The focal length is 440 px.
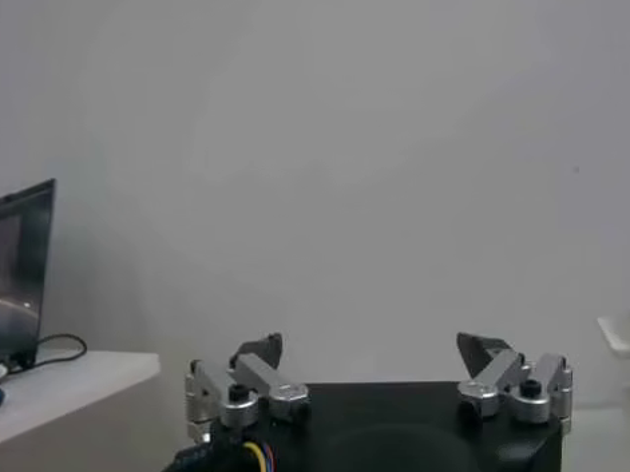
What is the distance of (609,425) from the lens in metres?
0.52

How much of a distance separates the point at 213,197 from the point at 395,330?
0.36 meters

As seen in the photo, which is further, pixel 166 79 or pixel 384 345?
pixel 166 79

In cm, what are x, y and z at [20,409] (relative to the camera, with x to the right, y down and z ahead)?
(-25.5, 15.1, 39.6)

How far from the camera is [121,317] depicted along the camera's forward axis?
0.81 m

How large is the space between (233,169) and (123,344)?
38.0cm

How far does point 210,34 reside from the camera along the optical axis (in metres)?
0.73

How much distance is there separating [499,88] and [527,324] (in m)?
0.33

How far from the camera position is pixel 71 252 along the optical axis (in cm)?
83.8

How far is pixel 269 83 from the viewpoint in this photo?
698 mm

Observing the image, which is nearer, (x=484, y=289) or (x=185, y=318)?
(x=484, y=289)

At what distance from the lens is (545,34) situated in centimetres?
56.8

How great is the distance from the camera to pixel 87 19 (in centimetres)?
80.4

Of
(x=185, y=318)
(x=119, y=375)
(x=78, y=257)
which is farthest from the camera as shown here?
(x=78, y=257)

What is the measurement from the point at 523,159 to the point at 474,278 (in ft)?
0.58

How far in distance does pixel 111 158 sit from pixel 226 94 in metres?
0.25

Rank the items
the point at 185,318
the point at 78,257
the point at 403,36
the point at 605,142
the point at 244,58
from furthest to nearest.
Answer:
1. the point at 78,257
2. the point at 185,318
3. the point at 244,58
4. the point at 403,36
5. the point at 605,142

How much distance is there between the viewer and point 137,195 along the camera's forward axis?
0.79 meters

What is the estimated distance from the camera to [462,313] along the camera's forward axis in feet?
2.04

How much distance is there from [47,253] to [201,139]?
28.2 centimetres

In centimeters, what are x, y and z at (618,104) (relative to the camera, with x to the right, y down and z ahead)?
(39.4, -17.0, 54.5)

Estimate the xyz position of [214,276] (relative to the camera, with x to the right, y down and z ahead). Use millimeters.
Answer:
(-166, 67, 746)

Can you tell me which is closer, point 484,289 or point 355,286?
point 484,289
